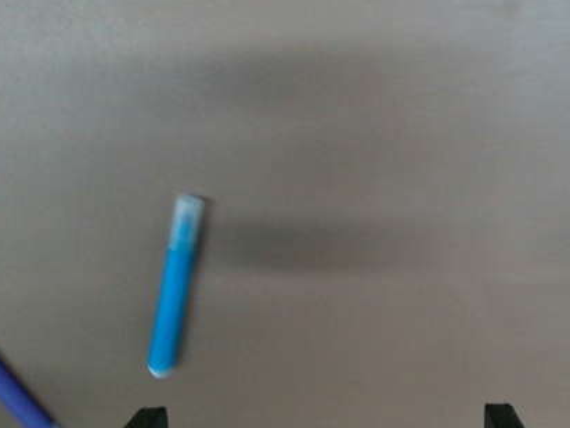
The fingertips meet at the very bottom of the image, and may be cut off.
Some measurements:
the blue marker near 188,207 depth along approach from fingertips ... 7 in.
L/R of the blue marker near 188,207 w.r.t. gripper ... Left.
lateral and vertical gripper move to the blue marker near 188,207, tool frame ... 4 in left and 2 in up.
